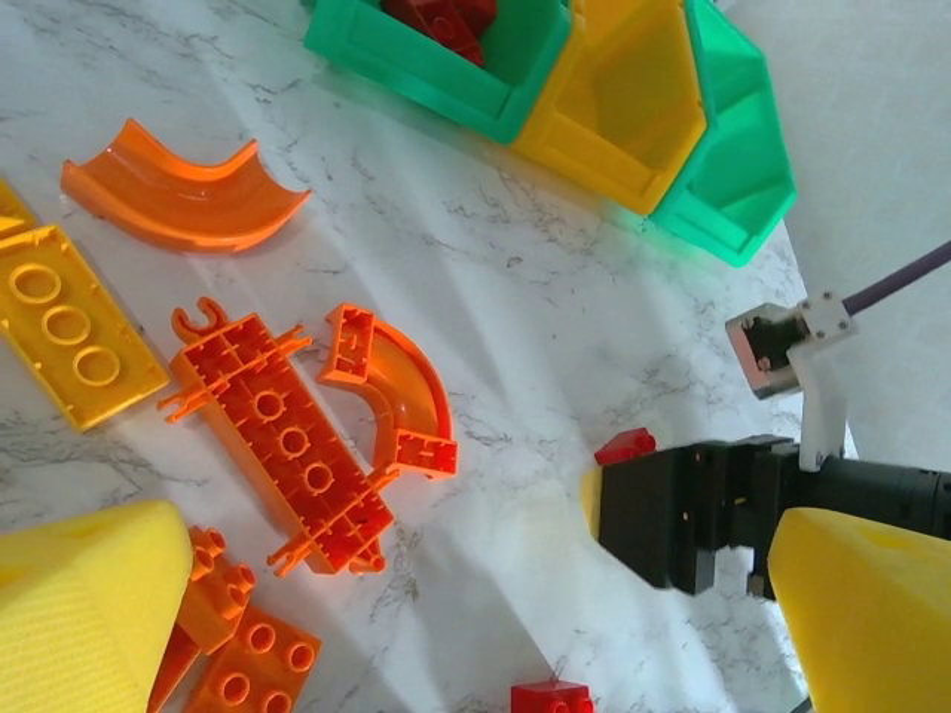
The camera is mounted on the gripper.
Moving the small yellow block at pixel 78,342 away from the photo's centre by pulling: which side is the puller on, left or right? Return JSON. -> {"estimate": "left"}
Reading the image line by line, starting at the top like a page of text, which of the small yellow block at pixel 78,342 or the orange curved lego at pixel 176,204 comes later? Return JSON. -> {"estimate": "the small yellow block"}
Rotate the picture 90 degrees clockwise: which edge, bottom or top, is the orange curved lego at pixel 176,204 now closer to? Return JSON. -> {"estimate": "top"}
